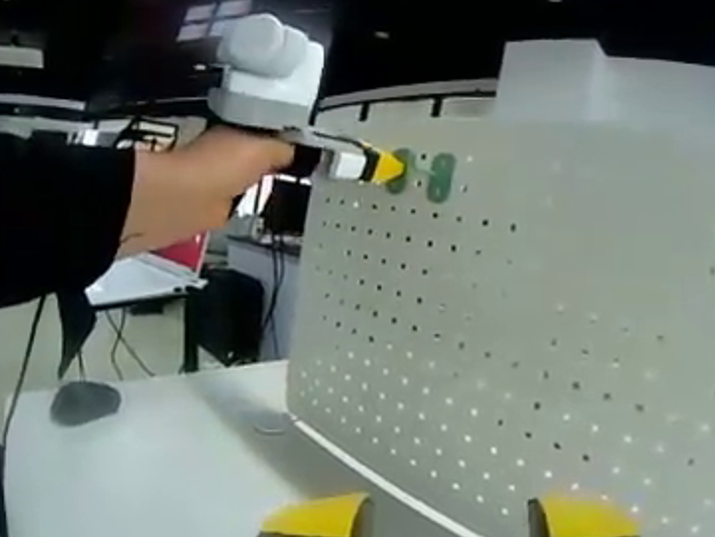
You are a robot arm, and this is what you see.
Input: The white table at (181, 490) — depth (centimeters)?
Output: 34.3 centimeters
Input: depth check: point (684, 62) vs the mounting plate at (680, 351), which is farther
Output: Point (684, 62)
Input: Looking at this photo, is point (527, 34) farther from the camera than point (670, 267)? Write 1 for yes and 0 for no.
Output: 1
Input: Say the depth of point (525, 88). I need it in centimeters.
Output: 277.3 centimeters
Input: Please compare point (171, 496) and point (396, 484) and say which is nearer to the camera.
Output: Point (171, 496)
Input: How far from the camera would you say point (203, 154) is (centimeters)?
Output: 24.8 centimeters
